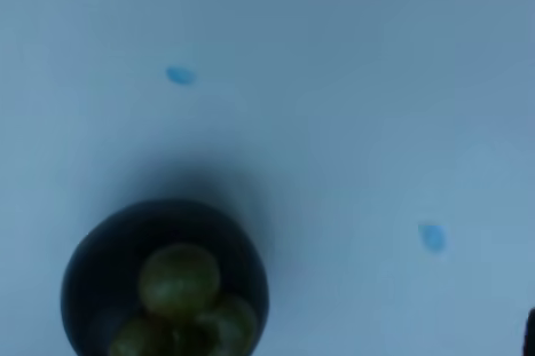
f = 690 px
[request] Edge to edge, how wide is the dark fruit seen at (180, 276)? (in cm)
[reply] 2.2 centimeters
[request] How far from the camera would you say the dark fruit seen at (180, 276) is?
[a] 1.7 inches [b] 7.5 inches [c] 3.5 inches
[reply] b
